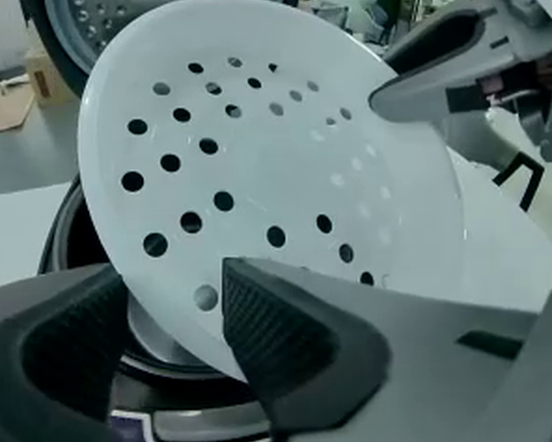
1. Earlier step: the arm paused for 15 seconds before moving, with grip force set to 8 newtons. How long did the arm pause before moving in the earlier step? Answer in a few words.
15 seconds
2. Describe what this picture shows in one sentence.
A gripper's dark, ridged fingers are close to a white round piece full of holes, which is tilted over a dark round pot-like container, with part of another robot gripper or arm at the upper right.
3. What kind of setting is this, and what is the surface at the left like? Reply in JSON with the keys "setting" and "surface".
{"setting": "indoor work area", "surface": "plain, light grey"}
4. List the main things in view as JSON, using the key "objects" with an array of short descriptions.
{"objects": ["white round perforated piece", "dark pot-like container", "gripper fingers with dark ridged pads", "grey mechanical part at the upper right", "dark round lid-like item at the upper left", "brown box-like item at the left"]}
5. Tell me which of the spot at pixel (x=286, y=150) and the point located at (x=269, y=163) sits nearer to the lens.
the point located at (x=269, y=163)
